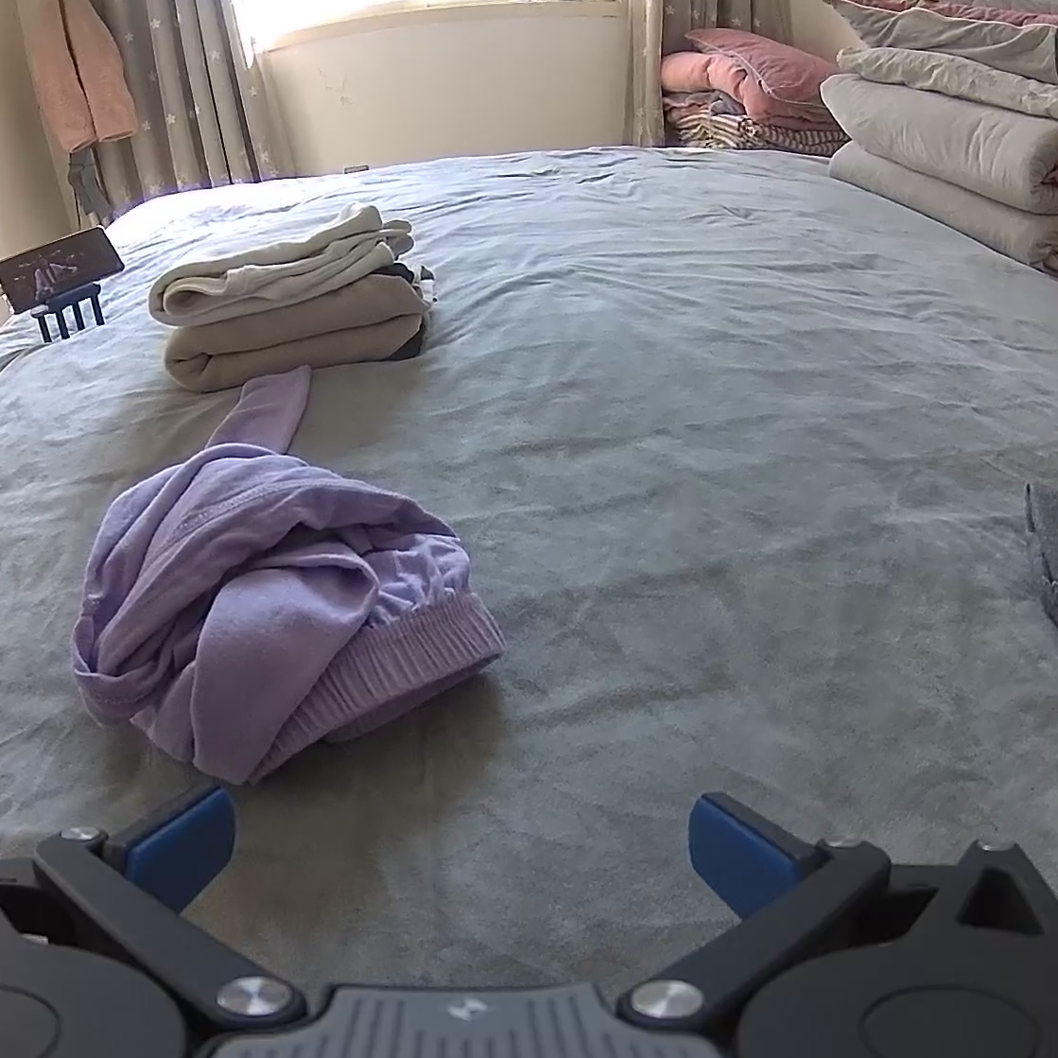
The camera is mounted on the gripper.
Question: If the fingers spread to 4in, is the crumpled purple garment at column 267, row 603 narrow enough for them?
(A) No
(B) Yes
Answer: A

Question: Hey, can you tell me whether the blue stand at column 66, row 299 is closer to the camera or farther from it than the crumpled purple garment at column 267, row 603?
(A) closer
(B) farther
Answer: B

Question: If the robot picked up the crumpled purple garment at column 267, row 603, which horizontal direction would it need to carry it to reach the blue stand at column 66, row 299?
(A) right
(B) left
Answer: B

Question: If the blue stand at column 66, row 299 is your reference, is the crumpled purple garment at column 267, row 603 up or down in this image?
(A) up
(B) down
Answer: B

